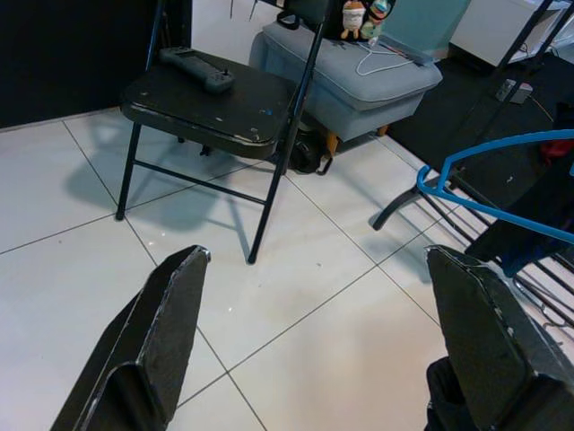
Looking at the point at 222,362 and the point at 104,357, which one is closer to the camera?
the point at 104,357

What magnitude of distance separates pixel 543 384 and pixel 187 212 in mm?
1100

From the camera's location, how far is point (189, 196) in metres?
1.149

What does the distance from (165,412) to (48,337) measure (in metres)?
0.900

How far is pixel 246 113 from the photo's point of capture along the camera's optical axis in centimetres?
85.8

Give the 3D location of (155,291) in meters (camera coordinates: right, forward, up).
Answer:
(-0.030, 0.082, -0.017)

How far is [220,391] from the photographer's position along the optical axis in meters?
0.807

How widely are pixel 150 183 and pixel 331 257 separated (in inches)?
24.08

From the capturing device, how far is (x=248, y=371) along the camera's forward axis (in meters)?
0.847

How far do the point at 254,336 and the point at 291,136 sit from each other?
516 mm

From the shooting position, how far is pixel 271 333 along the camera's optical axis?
920 mm

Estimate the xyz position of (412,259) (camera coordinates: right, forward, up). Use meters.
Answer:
(0.403, 1.195, -0.145)

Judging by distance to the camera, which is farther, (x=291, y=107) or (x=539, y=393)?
(x=291, y=107)

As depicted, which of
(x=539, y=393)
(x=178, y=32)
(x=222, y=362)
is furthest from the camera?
(x=178, y=32)

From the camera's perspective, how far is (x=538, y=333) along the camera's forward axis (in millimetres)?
72

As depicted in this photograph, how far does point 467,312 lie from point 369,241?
1.139m

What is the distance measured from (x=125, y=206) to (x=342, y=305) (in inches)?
26.15

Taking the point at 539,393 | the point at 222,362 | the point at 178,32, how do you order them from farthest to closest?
the point at 178,32 → the point at 222,362 → the point at 539,393

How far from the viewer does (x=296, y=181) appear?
131.7cm

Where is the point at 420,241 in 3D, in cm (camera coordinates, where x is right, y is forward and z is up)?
(45.2, 125.6, -9.4)

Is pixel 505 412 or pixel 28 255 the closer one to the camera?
pixel 505 412

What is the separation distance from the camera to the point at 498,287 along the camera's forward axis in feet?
0.272

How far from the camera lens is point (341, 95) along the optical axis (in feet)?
3.937
